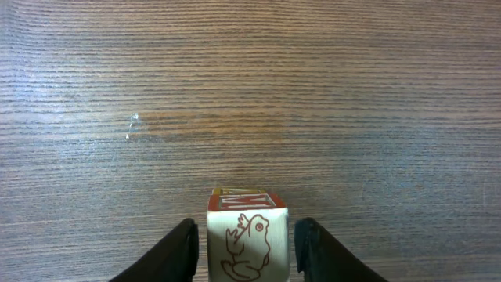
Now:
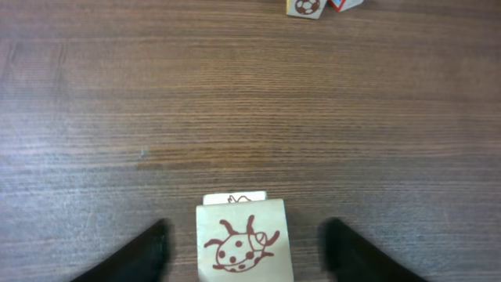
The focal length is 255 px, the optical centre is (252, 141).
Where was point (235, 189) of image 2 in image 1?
[245, 166]
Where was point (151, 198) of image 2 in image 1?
[148, 176]
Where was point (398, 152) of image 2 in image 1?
[444, 121]
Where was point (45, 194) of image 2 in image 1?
[25, 171]
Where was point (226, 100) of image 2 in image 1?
[235, 49]
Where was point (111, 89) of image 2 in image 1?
[82, 33]
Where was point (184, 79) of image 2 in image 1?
[178, 17]
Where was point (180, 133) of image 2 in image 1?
[177, 95]
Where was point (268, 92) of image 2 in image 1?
[290, 38]
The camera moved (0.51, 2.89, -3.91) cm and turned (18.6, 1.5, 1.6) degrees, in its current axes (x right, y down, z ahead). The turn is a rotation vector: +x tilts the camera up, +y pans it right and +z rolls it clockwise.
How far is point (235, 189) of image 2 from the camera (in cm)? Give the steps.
Match in image 1: (245, 166)
Lens distortion: small
Without the rotation = (245, 166) rotated by (-18.6, -1.5, -1.6) degrees = (239, 256)
Parallax in y = 256 - 189 = 67 px
Pixels from centre = 256 - 141 = 115 px
Depth = (focal length * move down - pixels from centre * move ahead) / parallax = (255 * 2.89 - 115 * (-3.91)) / 67 = (736.95 - (-449.65)) / 67 = 1186.6 / 67 = 17.7 cm
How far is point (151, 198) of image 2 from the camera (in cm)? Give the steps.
Match in image 1: (148, 176)
Lens distortion: small
Without the rotation = (148, 176) rotated by (-18.6, -1.5, -1.6) degrees = (131, 272)
Parallax in y = 272 - 198 = 74 px
Pixels from centre = 272 - 141 = 131 px
Depth = (focal length * move down - pixels from centre * move ahead) / parallax = (255 * 2.89 - 131 * (-3.91)) / 74 = (736.95 - (-512.21)) / 74 = 1249.16 / 74 = 16.9 cm
